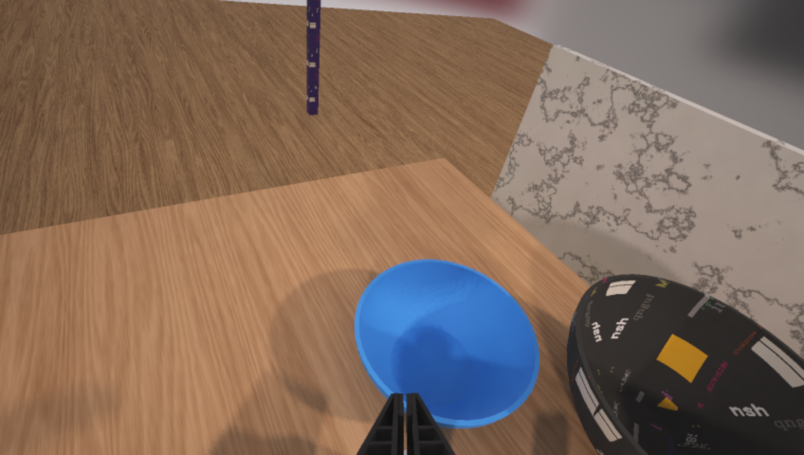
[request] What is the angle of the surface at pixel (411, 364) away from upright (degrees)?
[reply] 90
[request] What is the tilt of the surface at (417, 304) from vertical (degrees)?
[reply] 36
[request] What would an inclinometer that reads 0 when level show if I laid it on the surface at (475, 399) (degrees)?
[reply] 51
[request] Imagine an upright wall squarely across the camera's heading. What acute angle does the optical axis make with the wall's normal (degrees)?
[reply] 40
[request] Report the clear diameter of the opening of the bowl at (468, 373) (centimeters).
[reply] 14.3
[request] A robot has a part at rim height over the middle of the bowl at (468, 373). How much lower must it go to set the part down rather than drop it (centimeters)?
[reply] 5.8
